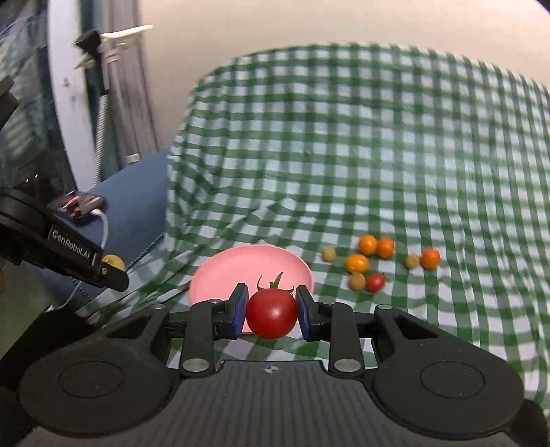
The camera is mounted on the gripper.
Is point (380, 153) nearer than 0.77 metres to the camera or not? yep
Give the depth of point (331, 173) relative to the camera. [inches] 25.5 inches
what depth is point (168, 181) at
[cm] 53.0 centimetres
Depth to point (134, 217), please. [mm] 438 millimetres
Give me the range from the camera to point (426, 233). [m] 0.490 metres
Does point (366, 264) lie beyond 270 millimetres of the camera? yep
